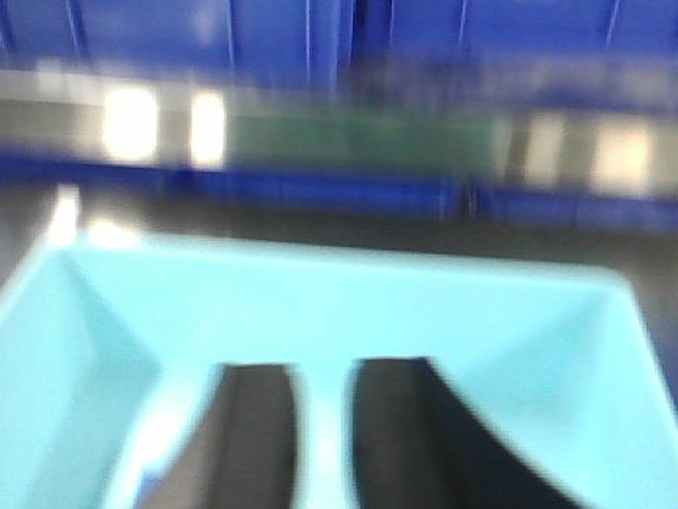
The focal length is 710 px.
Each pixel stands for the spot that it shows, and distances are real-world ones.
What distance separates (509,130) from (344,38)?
0.600ft

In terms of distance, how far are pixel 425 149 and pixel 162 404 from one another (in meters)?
0.265

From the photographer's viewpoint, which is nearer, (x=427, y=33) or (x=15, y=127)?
(x=15, y=127)

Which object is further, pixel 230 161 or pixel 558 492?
pixel 230 161

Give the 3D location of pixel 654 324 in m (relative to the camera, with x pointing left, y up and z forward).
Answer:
(-0.207, -0.046, 0.484)

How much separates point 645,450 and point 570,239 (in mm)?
249

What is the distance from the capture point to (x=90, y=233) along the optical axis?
53.9 centimetres

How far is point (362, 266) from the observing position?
376 mm

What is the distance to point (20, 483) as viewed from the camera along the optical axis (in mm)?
372

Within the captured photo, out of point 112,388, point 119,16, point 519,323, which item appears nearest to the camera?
point 519,323

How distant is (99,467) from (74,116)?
28.3 centimetres

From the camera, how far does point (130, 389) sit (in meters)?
0.429

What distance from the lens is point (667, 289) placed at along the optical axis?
51.1 centimetres

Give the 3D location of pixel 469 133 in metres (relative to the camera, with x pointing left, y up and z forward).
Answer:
(-0.096, 0.090, 0.528)

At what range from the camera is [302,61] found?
2.056 feet

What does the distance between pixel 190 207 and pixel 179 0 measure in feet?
0.592

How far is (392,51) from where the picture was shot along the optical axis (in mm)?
633

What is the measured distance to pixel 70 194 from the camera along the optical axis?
0.578 meters

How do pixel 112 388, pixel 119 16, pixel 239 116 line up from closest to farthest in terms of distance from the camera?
pixel 112 388, pixel 239 116, pixel 119 16

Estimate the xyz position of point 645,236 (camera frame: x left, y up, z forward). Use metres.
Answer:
(-0.235, 0.015, 0.561)

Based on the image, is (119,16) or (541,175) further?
(119,16)

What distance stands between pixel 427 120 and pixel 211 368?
0.775 ft

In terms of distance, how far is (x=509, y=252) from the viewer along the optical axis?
537mm
